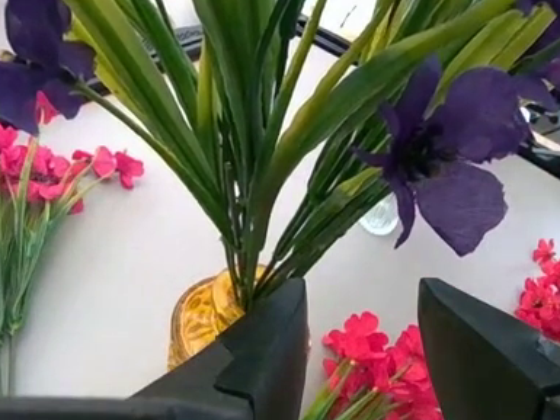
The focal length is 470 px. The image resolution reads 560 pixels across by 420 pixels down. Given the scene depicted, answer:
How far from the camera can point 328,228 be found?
0.457 ft

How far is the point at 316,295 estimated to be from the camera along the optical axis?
375 mm

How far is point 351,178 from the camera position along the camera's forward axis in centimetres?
12.9

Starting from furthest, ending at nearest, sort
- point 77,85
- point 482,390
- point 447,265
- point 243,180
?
1. point 447,265
2. point 243,180
3. point 77,85
4. point 482,390

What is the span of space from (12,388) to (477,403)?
266 millimetres

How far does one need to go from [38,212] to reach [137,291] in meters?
0.087

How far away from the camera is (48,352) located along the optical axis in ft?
0.923

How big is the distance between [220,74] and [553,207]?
659 millimetres

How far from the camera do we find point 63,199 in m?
0.350

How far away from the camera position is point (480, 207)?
0.084 metres

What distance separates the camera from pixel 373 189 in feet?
0.407

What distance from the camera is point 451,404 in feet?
0.272

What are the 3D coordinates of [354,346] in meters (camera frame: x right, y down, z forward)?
(0.049, 0.091, 0.306)

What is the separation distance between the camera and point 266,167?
0.371 feet

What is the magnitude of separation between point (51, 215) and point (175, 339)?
0.156m

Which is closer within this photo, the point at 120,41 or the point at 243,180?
the point at 120,41

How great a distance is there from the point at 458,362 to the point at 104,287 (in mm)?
288

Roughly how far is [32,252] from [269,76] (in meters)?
0.277

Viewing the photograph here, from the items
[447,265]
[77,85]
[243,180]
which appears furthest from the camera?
[447,265]

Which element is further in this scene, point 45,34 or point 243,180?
point 243,180

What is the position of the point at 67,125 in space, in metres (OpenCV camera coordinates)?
(-0.187, -0.075, 0.436)

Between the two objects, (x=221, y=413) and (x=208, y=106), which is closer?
(x=221, y=413)

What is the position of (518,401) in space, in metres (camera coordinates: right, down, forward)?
(0.032, 0.026, 0.060)
